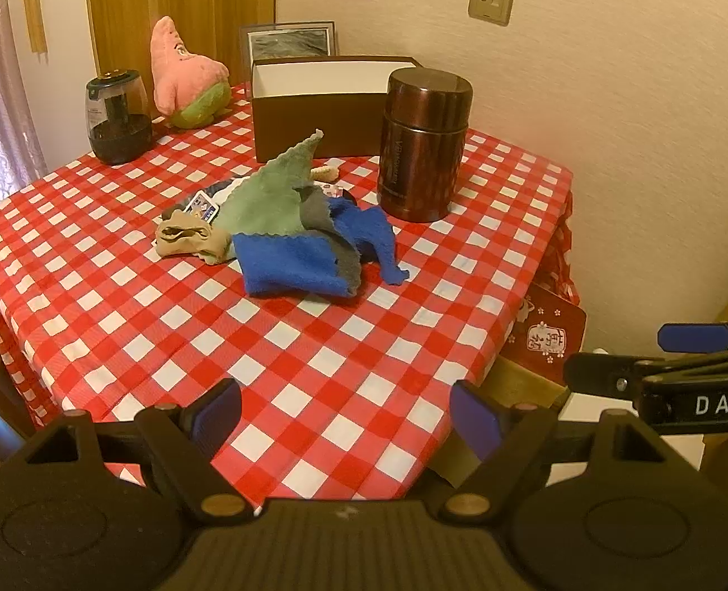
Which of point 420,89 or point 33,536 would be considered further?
point 420,89

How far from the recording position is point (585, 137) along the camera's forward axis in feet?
2.314

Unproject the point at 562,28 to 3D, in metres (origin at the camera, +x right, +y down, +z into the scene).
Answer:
(0.374, -0.490, 0.598)

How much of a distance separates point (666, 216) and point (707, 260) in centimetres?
14.5

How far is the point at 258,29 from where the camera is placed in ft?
2.529

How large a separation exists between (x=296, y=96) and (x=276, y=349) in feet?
1.320

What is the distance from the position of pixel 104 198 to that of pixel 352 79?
55.2 centimetres

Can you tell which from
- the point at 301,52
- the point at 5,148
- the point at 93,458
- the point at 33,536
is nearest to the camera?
the point at 33,536

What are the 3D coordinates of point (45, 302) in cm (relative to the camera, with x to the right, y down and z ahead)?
(-38.3, 1.1, 40.0)

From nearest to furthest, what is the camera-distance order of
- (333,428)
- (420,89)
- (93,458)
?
1. (93,458)
2. (333,428)
3. (420,89)

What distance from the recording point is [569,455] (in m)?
0.084

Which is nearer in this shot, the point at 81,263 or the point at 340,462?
the point at 340,462

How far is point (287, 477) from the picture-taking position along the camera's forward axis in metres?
0.301

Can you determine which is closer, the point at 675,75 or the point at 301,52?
the point at 675,75

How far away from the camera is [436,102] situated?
450mm

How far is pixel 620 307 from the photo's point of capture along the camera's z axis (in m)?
0.869

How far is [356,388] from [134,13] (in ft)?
2.615

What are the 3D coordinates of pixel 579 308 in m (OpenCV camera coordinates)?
(0.484, 0.032, 0.855)

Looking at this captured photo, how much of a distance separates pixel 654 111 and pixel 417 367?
0.671 m

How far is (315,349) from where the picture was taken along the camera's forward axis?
0.398 meters

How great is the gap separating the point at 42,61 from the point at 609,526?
1313 mm

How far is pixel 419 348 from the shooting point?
408mm

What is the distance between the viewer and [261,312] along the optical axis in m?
0.428
